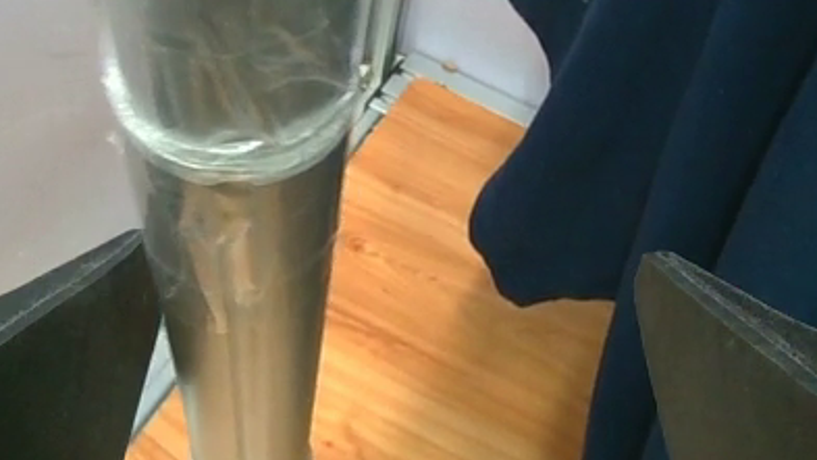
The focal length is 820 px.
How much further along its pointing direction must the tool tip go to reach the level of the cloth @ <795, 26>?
I'd say 7.6 centimetres.
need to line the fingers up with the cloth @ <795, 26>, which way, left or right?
Right, judging by the image.
